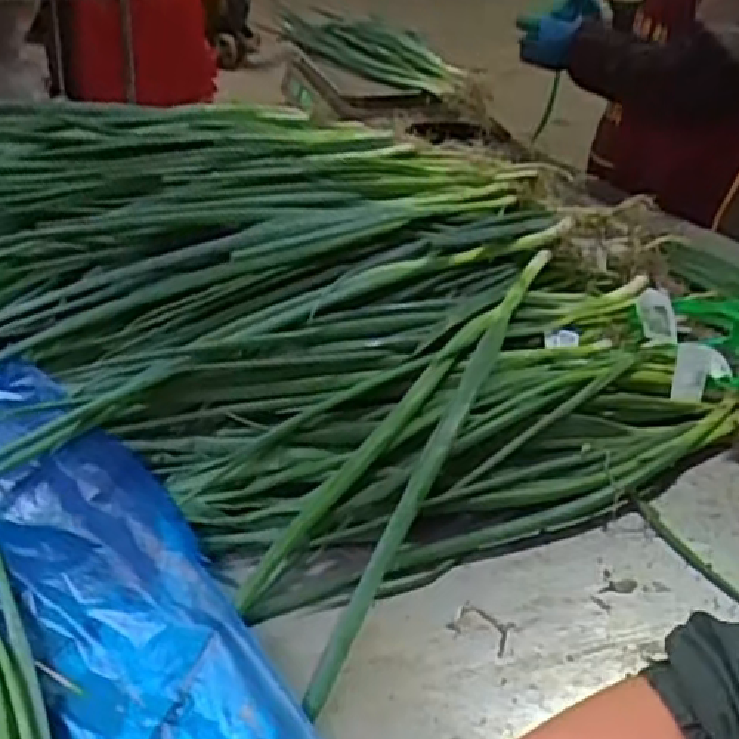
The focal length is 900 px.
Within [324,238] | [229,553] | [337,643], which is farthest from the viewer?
[324,238]

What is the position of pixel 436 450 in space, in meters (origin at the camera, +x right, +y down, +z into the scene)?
(0.055, 0.066, 0.738)

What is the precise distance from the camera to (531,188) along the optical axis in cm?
111.9

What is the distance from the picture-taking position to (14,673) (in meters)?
0.59

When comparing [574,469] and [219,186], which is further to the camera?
[219,186]

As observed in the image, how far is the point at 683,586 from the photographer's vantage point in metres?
0.73

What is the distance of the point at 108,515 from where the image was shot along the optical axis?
0.70 metres

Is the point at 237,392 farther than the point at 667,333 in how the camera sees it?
No

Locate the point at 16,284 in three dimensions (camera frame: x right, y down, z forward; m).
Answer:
(-0.351, -0.085, 0.907)

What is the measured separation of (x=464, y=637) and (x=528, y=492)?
0.16 metres

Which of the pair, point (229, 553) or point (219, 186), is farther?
point (219, 186)

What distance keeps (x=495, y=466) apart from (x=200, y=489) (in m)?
0.25

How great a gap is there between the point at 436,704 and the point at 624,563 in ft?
0.75

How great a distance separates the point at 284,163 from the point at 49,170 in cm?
25.6

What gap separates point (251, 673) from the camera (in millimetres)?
590

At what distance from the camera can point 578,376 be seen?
0.84 metres

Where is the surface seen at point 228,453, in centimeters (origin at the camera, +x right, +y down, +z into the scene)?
(-11.7, 6.9, 74.7)

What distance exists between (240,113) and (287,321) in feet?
1.71

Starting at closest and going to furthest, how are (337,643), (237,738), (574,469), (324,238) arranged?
1. (237,738)
2. (337,643)
3. (574,469)
4. (324,238)

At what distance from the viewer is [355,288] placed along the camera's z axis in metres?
0.86

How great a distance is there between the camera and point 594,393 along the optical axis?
0.84 m

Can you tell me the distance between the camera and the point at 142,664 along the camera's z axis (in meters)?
0.62

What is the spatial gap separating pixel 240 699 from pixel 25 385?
1.230ft
